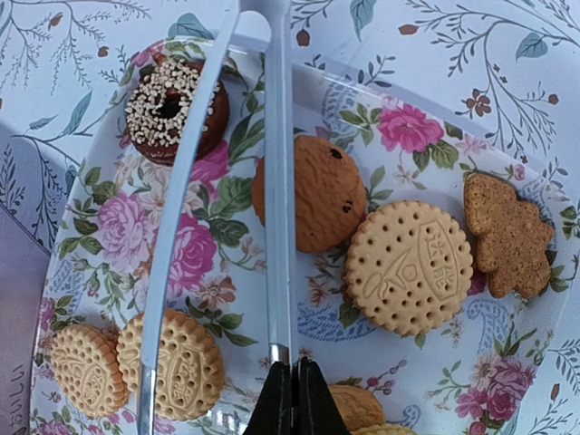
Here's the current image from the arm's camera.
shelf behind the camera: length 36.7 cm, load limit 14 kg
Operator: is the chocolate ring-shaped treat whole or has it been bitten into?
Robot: it looks whole, with no bite visible.
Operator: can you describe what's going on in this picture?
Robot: a flower-patterned tray or plate holds several biscuits, including round tan ones, a tree-shaped one and a chocolate ring with pale sprinkles. it sits on a cloth or surface printed with leaves and vines. pale strips from what looks like a gripper or tongs reach across the view, with dark tips at the bottom.
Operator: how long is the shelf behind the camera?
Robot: the shelf is 36.7 cm long.
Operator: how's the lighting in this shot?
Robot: it's a bit dim and cool toned, but you can still make things out clearly.
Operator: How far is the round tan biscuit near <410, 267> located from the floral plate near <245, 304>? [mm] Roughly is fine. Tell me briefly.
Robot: Around 63 mm.
